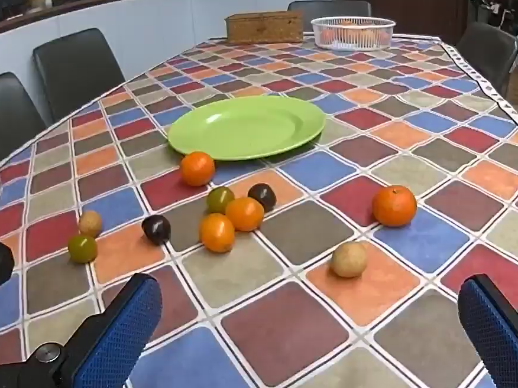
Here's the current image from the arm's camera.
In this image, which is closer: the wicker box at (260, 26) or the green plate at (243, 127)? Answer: The green plate.
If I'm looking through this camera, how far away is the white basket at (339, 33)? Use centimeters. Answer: 101 cm.
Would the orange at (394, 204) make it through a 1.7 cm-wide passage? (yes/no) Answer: No.
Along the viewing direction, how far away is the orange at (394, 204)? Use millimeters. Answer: 317 mm.
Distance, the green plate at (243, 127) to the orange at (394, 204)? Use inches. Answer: 11 in.
